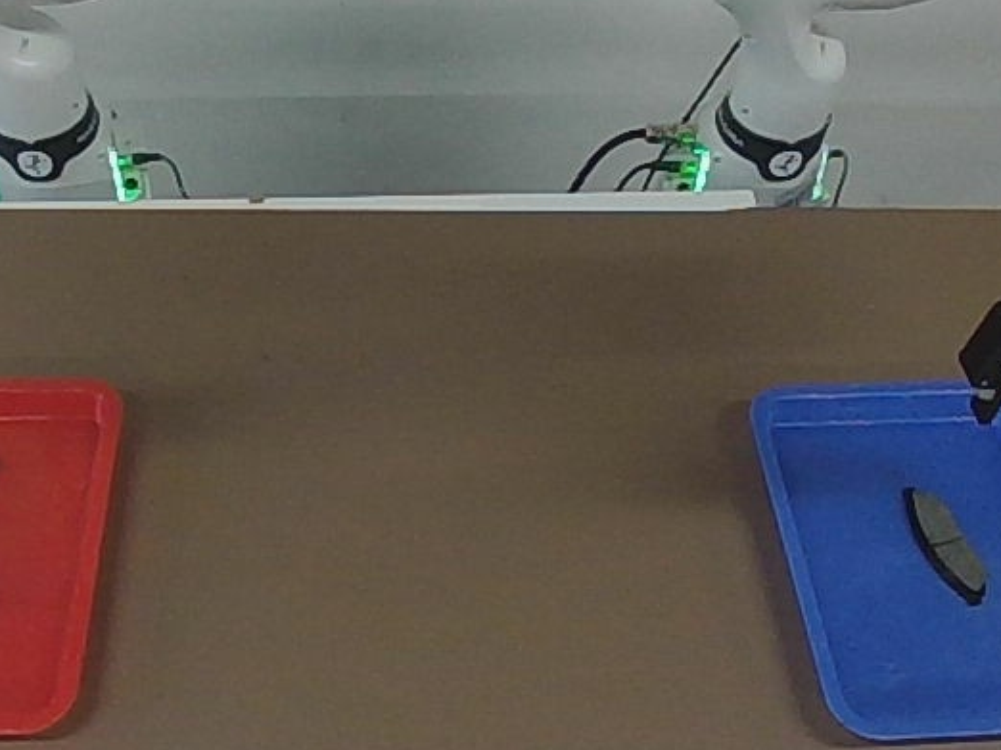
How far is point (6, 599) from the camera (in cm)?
97.2
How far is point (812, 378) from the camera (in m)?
1.124
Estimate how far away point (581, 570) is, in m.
1.001
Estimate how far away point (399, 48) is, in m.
1.827
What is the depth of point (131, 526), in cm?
101.6
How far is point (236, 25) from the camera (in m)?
1.772
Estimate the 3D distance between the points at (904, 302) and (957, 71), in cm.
93.2
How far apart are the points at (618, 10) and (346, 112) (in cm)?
45.7
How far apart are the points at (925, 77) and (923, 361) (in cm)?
97.6
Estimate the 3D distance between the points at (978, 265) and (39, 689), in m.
0.992
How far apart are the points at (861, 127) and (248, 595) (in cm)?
149.6
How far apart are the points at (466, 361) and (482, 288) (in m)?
0.097
